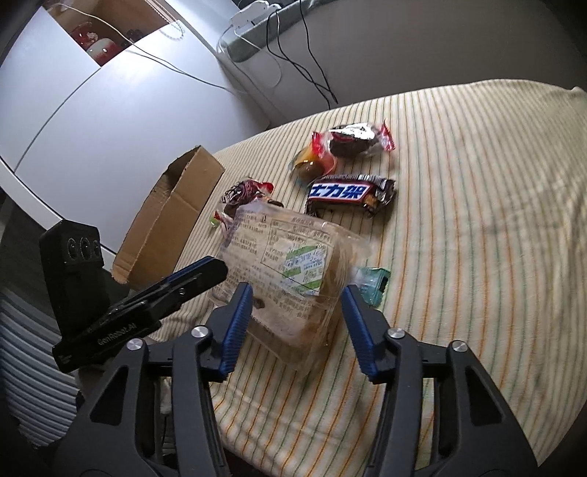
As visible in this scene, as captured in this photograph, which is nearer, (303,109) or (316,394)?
(316,394)

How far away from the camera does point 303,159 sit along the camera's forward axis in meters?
0.224

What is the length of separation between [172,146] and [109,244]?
27.6 cm

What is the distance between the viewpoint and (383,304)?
13.0 centimetres

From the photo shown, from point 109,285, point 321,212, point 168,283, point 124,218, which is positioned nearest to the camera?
point 168,283

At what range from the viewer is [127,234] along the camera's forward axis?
365mm

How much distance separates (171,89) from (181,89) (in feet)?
0.092

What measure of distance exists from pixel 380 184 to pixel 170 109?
0.549 meters

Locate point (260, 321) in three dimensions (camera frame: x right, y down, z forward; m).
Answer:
(-0.021, 0.055, 0.128)

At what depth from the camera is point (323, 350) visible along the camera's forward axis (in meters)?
0.133

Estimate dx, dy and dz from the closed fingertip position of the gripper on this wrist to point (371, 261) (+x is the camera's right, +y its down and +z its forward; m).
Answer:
(0.052, -0.015, 0.022)

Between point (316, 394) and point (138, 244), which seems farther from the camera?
point (138, 244)

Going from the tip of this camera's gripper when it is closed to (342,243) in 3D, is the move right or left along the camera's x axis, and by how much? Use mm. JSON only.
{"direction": "right", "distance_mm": 24}

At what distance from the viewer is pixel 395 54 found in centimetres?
37.9

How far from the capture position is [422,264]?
0.128 meters

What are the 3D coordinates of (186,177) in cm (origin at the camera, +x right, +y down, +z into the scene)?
(-16.5, -8.2, 31.1)

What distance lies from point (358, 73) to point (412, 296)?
0.579 metres

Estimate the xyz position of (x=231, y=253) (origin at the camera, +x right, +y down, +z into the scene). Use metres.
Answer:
(-0.049, 0.017, 0.169)

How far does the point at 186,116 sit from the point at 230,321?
0.590 meters

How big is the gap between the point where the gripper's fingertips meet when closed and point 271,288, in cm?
1.5

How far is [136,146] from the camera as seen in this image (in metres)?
0.392

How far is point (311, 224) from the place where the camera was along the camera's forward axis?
132 mm

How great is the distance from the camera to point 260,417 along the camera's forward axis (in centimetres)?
12.3

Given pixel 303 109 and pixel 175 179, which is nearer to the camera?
pixel 175 179

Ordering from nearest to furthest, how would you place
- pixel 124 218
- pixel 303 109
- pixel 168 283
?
pixel 168 283
pixel 124 218
pixel 303 109

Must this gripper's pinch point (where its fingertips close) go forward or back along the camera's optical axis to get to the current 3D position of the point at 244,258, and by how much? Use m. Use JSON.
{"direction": "forward", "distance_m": 0.027}
